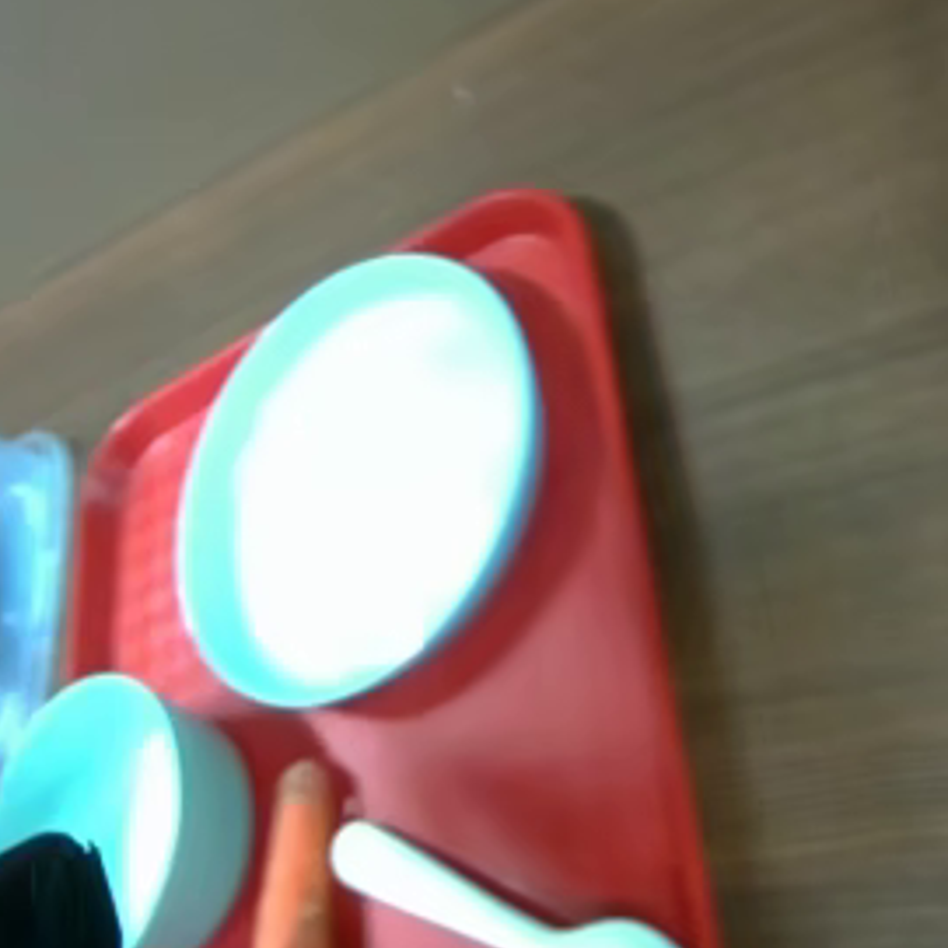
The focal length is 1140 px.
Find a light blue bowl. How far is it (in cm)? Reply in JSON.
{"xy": [372, 425], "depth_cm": 46.6}
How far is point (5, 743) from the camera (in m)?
0.533
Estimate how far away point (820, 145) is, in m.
0.396
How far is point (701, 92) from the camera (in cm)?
43.4
